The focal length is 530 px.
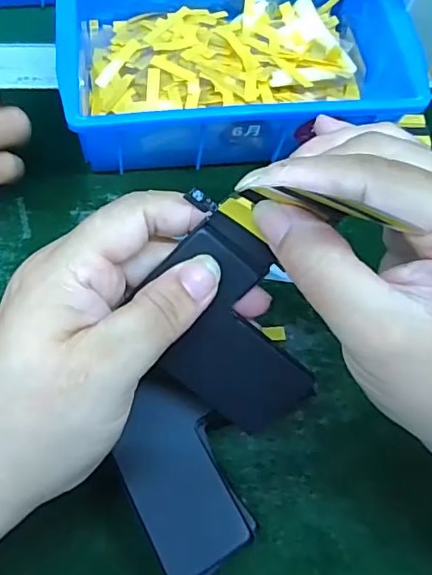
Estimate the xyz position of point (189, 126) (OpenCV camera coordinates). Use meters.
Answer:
(-0.015, -0.090, 0.285)

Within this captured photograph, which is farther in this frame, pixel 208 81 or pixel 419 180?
pixel 208 81

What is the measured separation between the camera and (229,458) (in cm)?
27.6

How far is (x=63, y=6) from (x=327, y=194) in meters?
0.215

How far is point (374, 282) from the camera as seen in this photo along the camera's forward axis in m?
0.165

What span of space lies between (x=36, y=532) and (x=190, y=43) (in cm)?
28.2

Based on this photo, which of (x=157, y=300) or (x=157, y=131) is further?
(x=157, y=131)

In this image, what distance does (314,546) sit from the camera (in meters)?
0.272

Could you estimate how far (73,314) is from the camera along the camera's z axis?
0.547 feet

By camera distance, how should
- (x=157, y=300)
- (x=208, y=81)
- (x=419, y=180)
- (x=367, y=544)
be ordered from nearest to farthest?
(x=419, y=180) < (x=157, y=300) < (x=367, y=544) < (x=208, y=81)

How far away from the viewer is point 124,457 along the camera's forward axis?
23.4 centimetres

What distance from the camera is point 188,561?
229mm

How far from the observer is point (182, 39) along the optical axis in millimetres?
322

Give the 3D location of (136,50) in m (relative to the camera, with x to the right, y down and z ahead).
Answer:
(-0.051, -0.154, 0.319)

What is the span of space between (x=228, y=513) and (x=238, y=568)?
43 millimetres

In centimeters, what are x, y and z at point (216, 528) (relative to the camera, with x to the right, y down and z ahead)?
(-0.2, 9.2, 23.4)

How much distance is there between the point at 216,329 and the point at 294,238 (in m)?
0.051

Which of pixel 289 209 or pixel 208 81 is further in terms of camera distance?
pixel 208 81

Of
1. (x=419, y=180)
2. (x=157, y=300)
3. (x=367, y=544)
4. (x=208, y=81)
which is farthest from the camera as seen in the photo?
(x=208, y=81)

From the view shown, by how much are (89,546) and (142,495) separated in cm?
4.7

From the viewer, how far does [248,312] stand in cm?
20.8

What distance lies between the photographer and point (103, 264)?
174 millimetres

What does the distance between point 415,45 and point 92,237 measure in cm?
22.8
